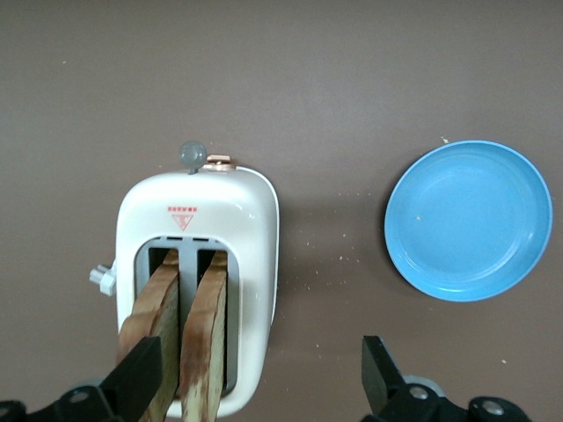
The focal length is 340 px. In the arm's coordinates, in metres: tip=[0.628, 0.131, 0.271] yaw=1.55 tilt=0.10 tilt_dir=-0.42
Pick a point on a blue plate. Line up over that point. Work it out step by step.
Blue plate: at (470, 213)
Going straight down, the gripper lands at: (285, 223)
Gap right in the picture ≈ 0.233 m
Gap up in the picture ≈ 0.012 m
Picture right, in the arm's axes = (cos(yaw), sin(yaw)) = (cos(1.55), sin(1.55)) = (0.021, 1.000)
Picture up, in the arm's axes = (-sin(yaw), cos(yaw)) = (-1.000, 0.021)
Move = gap right · picture right + gap up · picture up = 0.233 · (0.021, 1.000) + 0.012 · (-1.000, 0.021) = (-0.007, 0.233) m
Target = tip + move = (0.628, 0.131) + (-0.007, 0.233) = (0.621, 0.364) m
Length of the move = √((-0.007)² + 0.233²) = 0.233 m
Lined up before moving (within 0.02 m)? 0.233 ≥ 0.02, so no
